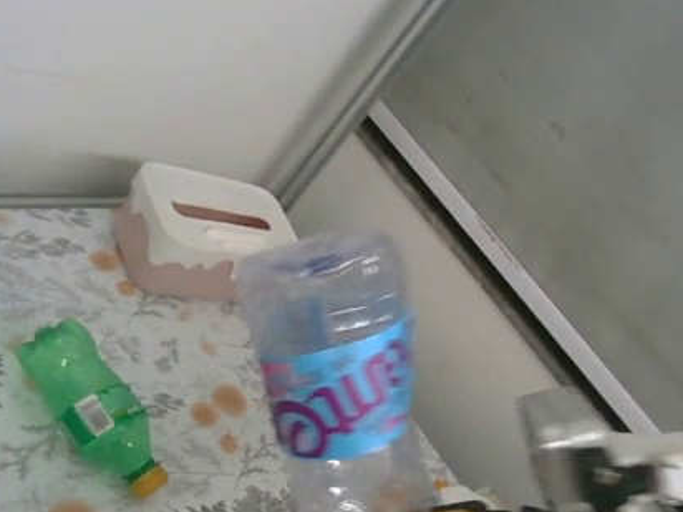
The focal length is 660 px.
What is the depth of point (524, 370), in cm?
91.5
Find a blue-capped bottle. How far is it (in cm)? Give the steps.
Location: (325, 304)
Edges: (276, 431), (409, 398)
Size in pixels = √((409 − 276)² + (431 − 398)²) = 137 px
Physical size ≈ 4.6 cm
Distance = focal length × physical size ÷ size in pixels = 660 × 4.6 ÷ 137 = 22.2 cm
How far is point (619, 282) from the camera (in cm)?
81.5
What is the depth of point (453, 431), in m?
0.99
